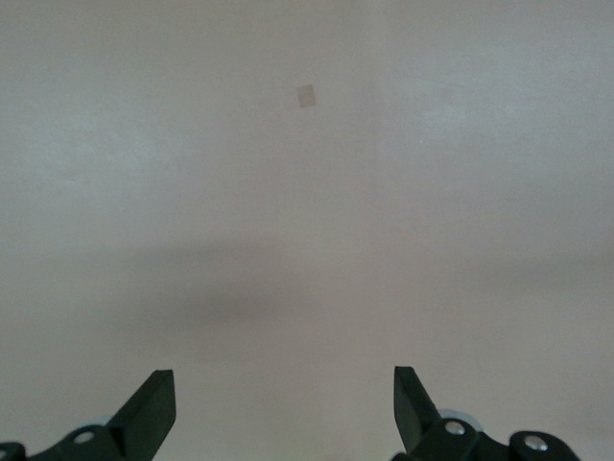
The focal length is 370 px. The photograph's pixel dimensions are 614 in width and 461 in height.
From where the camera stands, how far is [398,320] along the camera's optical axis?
58.6cm

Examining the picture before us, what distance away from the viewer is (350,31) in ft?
1.669

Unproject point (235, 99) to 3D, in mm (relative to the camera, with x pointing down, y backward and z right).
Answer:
(-195, -534, -107)

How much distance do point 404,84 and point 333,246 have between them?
0.252 m

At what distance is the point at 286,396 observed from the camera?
623 mm

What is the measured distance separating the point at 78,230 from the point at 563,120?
2.436ft

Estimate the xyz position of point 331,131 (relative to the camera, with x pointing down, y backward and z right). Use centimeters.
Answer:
(-14.9, -53.6, 3.1)

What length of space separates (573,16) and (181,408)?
2.734 ft

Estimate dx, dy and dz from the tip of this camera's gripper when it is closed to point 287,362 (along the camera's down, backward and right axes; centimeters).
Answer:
(14.8, -44.6, -2.7)

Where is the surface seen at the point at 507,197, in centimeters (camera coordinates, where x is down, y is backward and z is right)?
(-5.5, -54.1, 29.0)

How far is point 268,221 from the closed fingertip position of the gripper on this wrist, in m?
0.414

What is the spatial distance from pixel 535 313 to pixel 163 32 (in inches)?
27.29

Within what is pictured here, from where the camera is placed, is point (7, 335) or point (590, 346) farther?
point (7, 335)

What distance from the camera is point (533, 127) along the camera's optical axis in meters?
0.520

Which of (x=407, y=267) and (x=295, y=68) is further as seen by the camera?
(x=407, y=267)

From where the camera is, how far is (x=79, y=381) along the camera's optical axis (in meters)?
0.638

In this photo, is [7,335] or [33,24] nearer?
[33,24]

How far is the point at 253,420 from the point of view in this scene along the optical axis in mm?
635

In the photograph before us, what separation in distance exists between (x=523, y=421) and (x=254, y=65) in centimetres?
70.2

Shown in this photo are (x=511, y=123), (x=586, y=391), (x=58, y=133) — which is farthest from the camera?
(x=586, y=391)

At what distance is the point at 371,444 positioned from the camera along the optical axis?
2.078 ft

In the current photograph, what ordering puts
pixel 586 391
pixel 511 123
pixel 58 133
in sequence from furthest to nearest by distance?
pixel 586 391, pixel 58 133, pixel 511 123

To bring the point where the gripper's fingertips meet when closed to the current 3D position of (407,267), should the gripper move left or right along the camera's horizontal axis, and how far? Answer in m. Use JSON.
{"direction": "right", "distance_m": 0.159}

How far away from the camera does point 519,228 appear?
0.549m

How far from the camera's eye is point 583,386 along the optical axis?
59.2 cm

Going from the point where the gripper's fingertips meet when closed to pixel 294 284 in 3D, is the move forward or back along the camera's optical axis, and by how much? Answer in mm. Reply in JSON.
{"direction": "forward", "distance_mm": 420}

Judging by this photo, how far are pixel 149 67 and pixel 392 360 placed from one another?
0.580m
